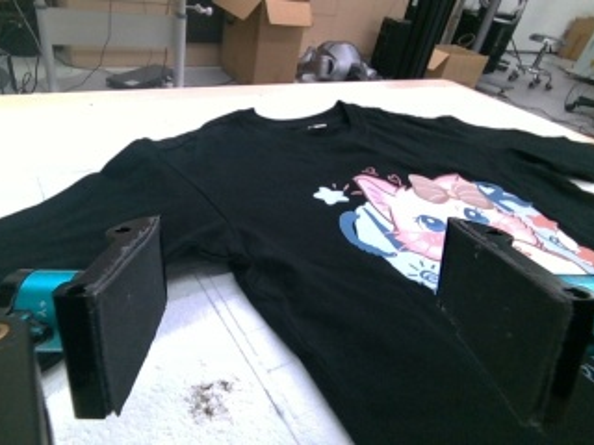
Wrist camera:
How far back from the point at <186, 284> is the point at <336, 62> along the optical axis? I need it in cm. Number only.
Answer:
230.2
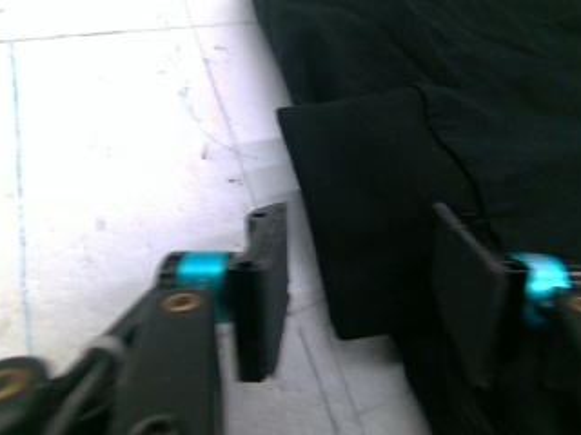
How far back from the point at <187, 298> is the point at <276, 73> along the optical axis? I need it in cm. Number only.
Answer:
9.3
